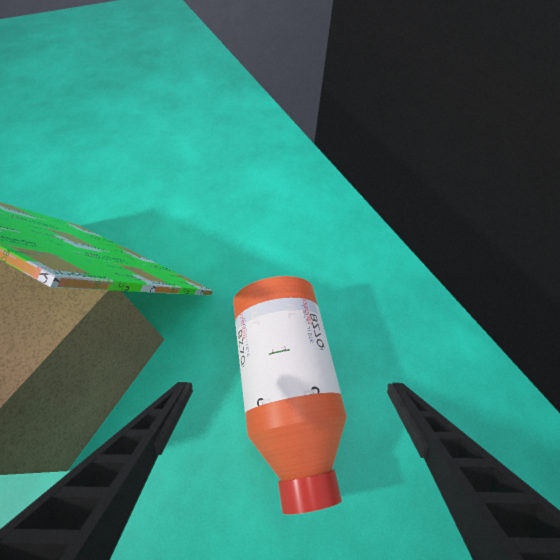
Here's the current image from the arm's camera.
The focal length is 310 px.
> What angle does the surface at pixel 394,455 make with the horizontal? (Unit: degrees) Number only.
0
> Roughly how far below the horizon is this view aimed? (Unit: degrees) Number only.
60
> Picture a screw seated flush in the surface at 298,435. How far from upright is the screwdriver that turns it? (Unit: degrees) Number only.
33
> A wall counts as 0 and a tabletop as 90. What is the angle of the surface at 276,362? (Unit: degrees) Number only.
75
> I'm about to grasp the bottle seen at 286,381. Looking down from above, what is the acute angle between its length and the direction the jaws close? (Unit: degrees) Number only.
80
